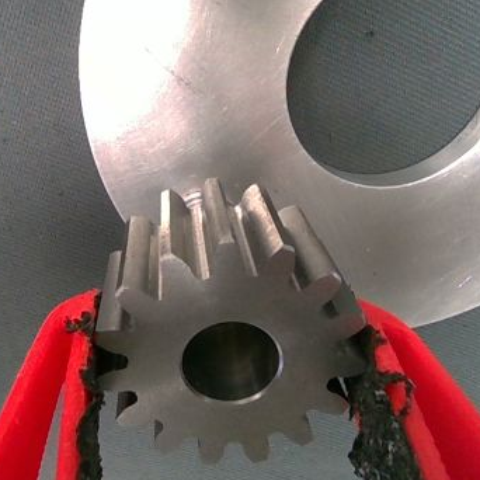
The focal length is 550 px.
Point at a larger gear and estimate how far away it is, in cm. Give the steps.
Pixel: (230, 310)
Opposite edges: (98, 320), (364, 320)
Size in the image = 364 − 98 = 266 px
Physical size ≈ 3.9 cm
Distance from the camera = focal length × physical size / size in the image = 550 × 3.9 / 266 = 8.1 cm
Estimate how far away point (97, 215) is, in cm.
13.5
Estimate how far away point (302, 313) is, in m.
0.079
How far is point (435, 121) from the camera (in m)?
0.131
